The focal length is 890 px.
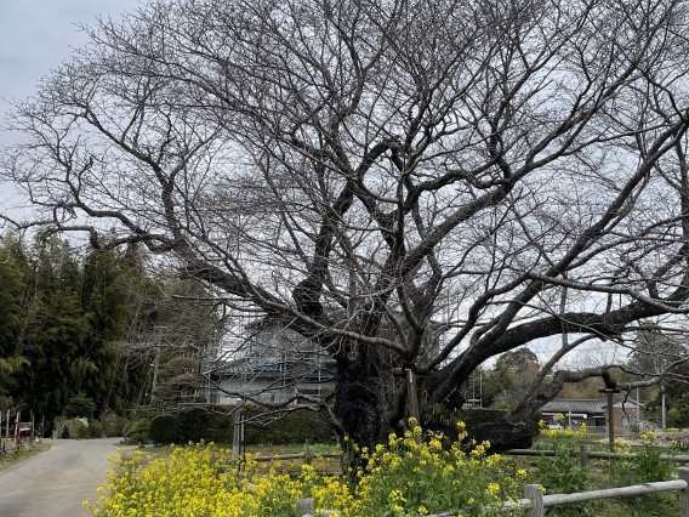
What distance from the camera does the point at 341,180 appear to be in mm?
9357

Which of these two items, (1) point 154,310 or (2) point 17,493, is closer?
(1) point 154,310

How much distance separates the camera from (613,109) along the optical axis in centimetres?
914

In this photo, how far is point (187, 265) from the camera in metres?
8.92

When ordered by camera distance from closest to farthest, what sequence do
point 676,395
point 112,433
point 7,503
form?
point 7,503
point 676,395
point 112,433

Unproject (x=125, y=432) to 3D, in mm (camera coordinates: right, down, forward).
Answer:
(-10058, 7990, 41022)

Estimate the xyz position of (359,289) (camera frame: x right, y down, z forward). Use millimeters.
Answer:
(147, 297, 8586)

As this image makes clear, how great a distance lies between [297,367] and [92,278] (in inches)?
1363

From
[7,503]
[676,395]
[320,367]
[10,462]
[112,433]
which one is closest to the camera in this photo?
[320,367]

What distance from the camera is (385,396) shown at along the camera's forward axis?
10.3m

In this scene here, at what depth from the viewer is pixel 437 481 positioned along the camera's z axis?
6262 millimetres

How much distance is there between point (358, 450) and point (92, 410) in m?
37.9

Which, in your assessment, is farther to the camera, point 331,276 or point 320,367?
point 320,367

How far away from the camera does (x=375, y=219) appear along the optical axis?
361 inches

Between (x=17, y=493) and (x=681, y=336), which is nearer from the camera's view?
(x=681, y=336)

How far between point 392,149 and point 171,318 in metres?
3.64

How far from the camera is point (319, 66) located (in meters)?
8.77

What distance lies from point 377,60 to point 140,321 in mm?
5065

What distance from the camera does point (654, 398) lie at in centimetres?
4262

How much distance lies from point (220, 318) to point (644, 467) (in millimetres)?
4689

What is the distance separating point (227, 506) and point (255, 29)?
15.3 ft

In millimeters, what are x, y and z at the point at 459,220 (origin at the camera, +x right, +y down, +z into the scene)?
(1176, -393, 9111)

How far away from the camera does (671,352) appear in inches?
388
